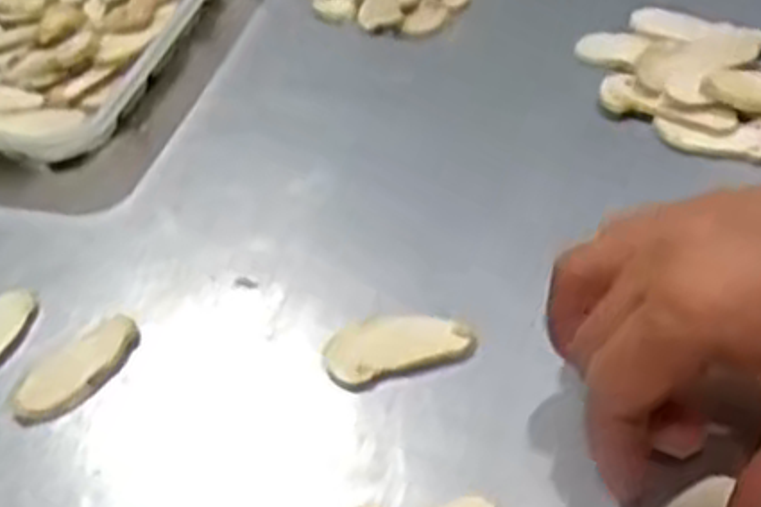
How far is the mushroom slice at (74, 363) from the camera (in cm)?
42.2
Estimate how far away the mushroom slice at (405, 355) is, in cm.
41.2
